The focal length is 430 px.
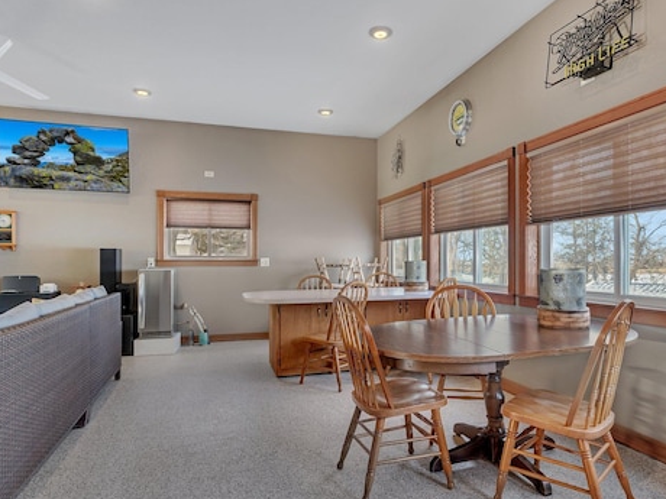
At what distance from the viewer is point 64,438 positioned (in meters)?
2.68

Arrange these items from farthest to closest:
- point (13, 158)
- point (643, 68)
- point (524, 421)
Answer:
point (13, 158), point (643, 68), point (524, 421)

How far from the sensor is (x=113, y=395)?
3561mm

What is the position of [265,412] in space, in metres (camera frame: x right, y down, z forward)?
(-0.48, 1.19, 3.09)

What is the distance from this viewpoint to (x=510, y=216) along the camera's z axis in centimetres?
349

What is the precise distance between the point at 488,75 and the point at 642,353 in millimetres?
2623

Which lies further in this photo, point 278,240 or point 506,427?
point 278,240

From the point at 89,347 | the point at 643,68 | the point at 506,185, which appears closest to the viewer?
the point at 643,68

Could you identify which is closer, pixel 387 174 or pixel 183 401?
pixel 183 401

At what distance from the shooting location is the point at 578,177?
9.26 feet

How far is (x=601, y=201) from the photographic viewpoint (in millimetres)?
2630

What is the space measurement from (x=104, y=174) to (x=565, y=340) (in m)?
5.56

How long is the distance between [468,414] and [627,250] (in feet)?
4.97

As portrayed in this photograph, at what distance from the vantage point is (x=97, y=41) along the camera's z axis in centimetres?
372

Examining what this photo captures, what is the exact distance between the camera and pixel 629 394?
239 centimetres

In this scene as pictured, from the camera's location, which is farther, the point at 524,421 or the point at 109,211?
the point at 109,211

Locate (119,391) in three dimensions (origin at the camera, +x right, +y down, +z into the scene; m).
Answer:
(-1.80, 1.20, 3.68)

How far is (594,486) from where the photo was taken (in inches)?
62.9

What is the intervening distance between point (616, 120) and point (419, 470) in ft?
7.73

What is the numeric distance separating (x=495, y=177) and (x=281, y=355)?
2.54 meters

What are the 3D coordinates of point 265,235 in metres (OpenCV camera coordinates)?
(-0.94, -0.20, 6.10)

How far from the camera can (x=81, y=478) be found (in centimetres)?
222

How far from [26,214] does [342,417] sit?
478cm
